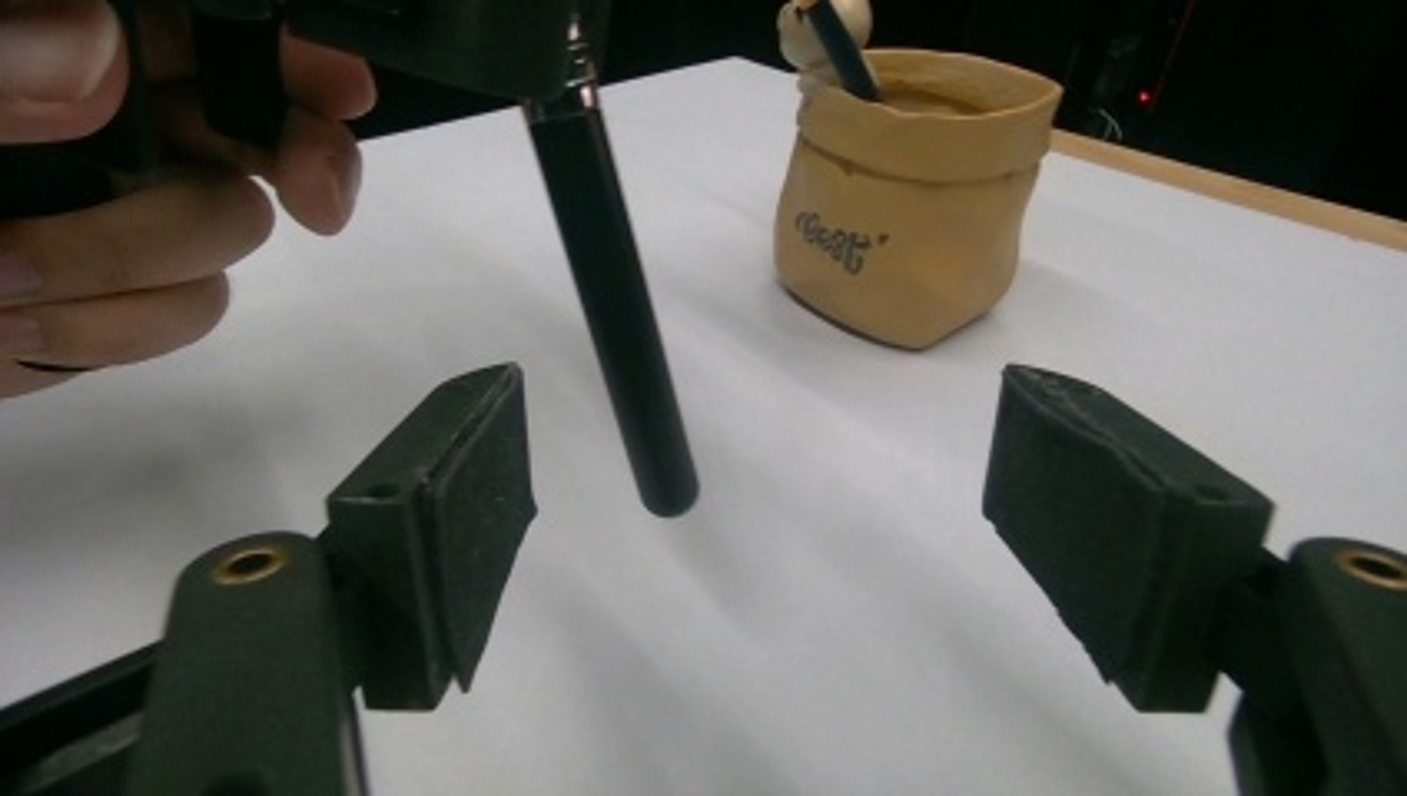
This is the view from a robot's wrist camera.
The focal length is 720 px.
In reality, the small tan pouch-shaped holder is 0.076 m wide.
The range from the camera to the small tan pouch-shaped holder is 0.202 m.
